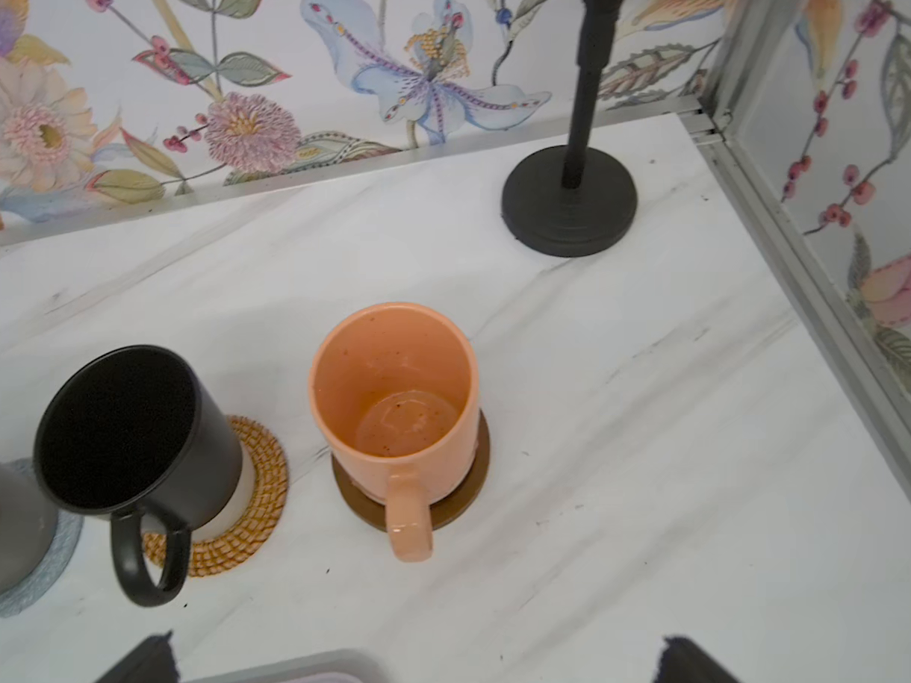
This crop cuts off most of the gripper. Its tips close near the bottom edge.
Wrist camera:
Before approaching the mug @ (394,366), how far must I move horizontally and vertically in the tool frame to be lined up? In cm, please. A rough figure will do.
You'd move 2 centimetres left and 4 centimetres down.
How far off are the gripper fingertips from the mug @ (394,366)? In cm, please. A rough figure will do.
Looks like 23 centimetres.
